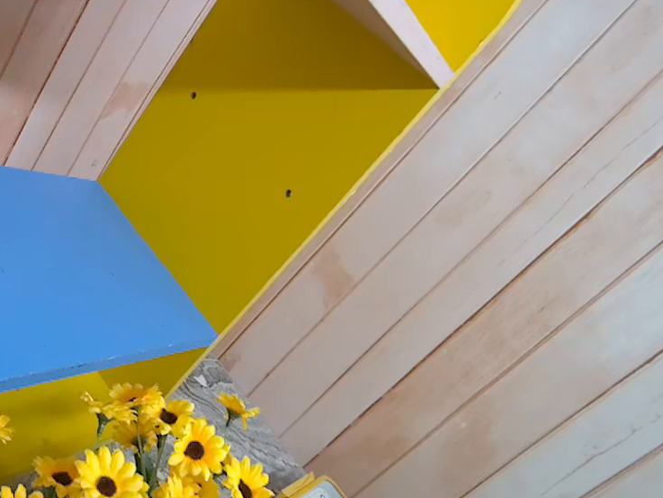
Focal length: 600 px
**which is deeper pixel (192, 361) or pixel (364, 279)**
Pixel (364, 279).

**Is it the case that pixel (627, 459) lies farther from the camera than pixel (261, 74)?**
Yes.

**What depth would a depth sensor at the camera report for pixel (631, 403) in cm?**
~77.5 cm.

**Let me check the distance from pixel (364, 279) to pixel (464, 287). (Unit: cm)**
~11.5 cm.

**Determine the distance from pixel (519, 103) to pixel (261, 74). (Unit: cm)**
~38.1 cm.

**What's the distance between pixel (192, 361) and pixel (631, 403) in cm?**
~48.0 cm.

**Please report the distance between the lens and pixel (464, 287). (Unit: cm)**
~82.2 cm.

